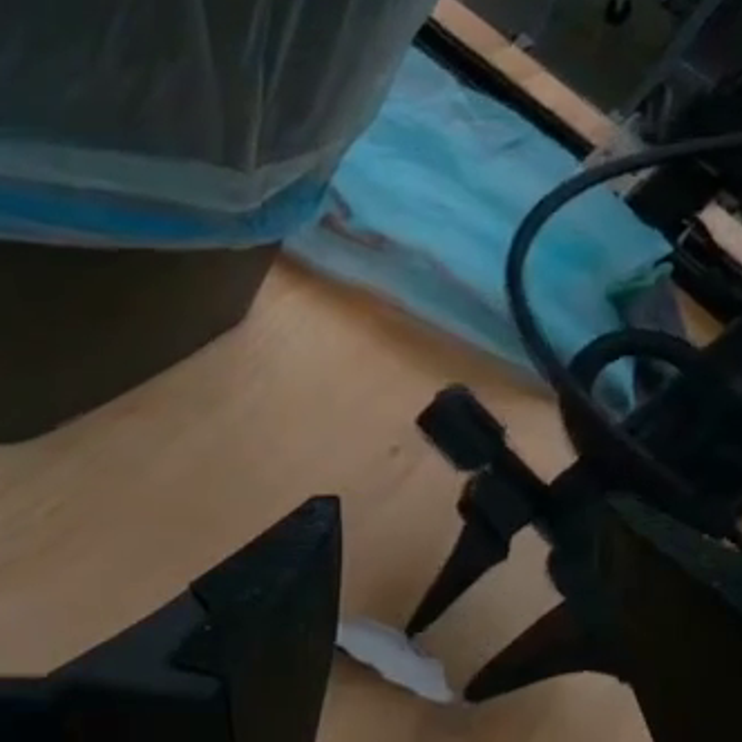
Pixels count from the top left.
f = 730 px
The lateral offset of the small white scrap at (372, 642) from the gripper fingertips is 3 centimetres to the left.
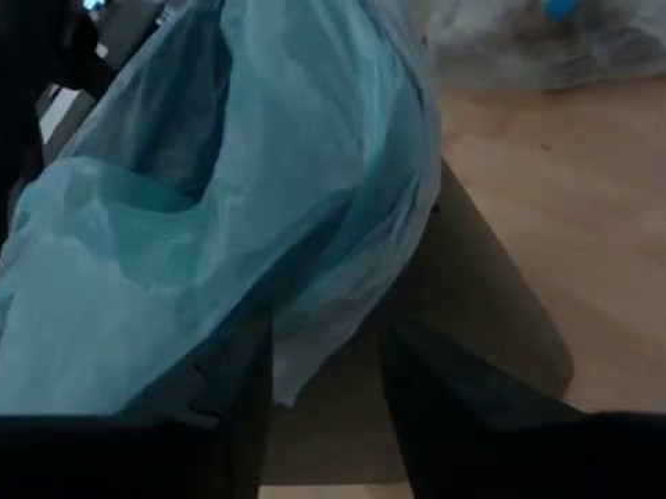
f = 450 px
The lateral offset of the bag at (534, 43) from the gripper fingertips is 21 centimetres to the right.
